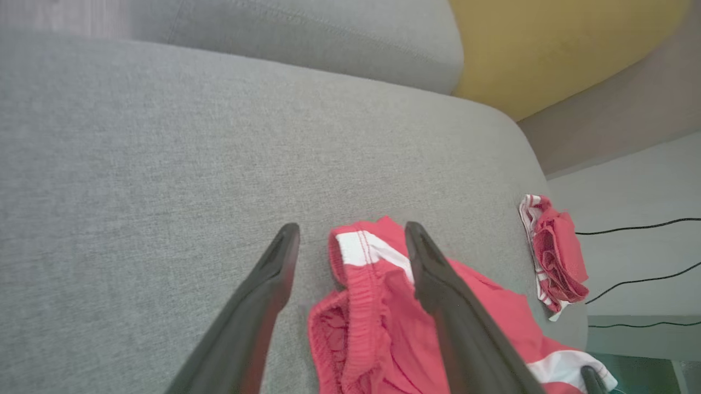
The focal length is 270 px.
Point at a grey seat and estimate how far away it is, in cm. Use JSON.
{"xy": [178, 148], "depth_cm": 17.5}
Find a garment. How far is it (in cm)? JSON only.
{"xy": [558, 260], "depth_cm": 34.4}
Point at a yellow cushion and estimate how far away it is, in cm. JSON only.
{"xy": [546, 47], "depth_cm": 48.7}
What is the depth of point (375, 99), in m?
0.308
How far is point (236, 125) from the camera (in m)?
0.203
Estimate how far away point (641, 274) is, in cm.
76.5
